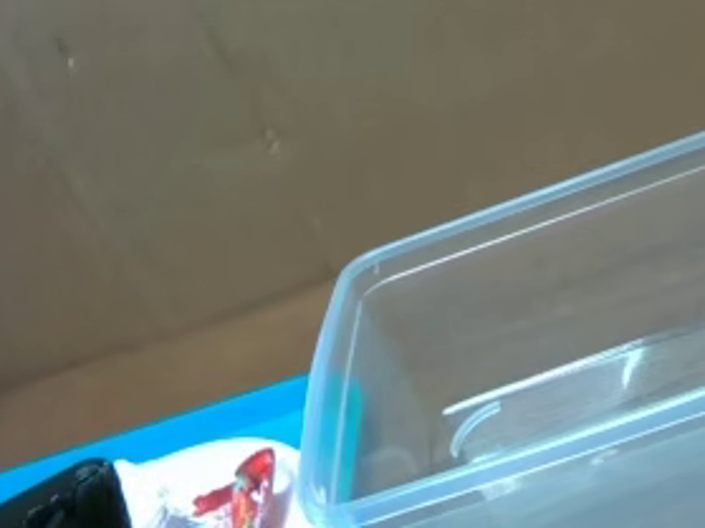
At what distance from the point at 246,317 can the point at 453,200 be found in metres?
0.188

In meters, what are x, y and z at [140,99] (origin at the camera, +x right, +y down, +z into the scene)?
(-0.148, -0.119, 0.620)

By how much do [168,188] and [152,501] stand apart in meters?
0.258

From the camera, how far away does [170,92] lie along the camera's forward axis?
0.616 metres

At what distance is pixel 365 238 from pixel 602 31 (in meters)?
0.241

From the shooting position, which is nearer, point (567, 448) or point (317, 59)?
point (567, 448)

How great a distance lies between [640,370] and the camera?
1.360 ft

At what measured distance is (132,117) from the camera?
62.7 centimetres

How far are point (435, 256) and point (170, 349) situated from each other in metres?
0.326

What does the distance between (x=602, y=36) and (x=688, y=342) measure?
253 mm

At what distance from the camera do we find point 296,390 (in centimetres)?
51.7

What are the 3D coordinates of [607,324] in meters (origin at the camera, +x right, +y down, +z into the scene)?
(0.139, 0.034, 0.433)

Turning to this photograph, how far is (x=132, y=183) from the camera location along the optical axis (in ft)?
2.134

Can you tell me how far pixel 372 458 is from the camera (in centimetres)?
34.5

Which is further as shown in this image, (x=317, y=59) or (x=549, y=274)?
(x=317, y=59)

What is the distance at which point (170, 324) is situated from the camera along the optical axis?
0.702 meters

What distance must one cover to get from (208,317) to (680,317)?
15.55 inches

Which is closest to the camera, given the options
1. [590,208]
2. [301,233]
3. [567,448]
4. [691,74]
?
[567,448]

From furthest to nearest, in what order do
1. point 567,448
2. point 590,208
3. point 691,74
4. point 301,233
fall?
point 301,233
point 691,74
point 590,208
point 567,448

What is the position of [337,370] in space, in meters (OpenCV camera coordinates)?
(-0.004, 0.044, 0.352)

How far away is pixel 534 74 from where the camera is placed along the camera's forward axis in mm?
579

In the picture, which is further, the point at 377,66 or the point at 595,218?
the point at 377,66

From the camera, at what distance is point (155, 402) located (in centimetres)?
61.2
